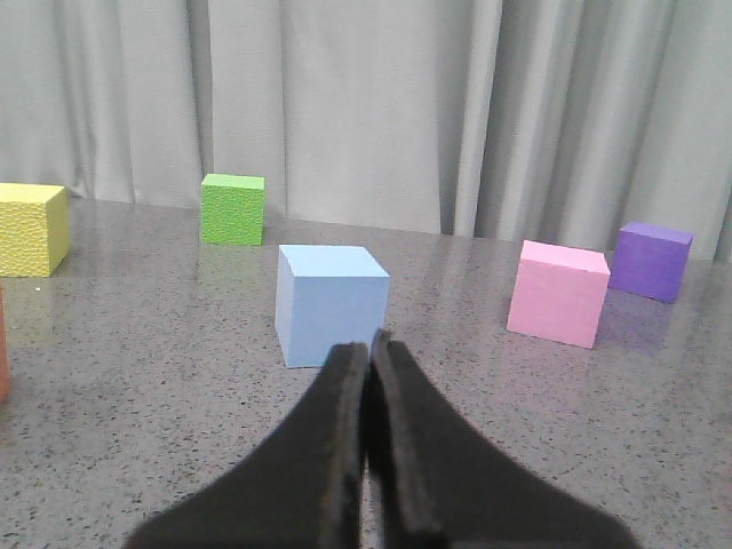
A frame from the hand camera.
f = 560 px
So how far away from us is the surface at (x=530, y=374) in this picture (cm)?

36.8 cm.

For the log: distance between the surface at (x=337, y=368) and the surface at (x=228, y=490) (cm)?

4.3 cm.

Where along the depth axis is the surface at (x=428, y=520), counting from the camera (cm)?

5.8 cm.

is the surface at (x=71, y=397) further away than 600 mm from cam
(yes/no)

No.

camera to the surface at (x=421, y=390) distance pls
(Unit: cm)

9.5 cm.

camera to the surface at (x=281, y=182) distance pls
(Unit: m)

0.687 m.

